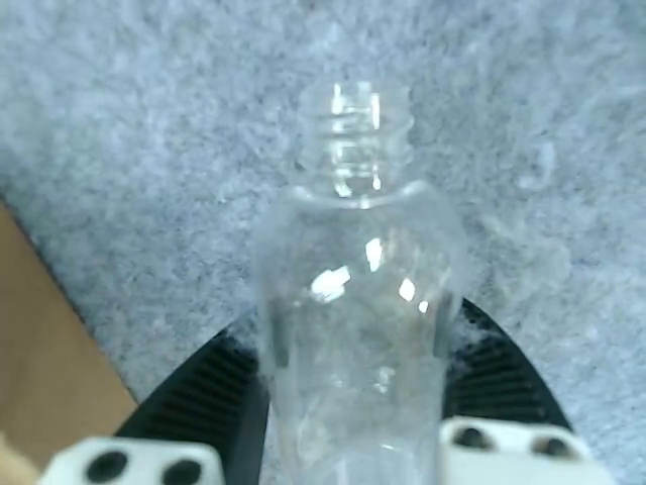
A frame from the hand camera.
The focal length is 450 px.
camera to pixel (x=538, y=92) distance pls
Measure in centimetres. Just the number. 9.5
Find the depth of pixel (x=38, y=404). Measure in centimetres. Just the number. 9.4
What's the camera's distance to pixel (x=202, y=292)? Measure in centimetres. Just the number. 12.3
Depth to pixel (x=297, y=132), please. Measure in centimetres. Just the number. 9.6
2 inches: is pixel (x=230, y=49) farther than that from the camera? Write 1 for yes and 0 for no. 1
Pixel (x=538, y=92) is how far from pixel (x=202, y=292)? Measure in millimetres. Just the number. 93
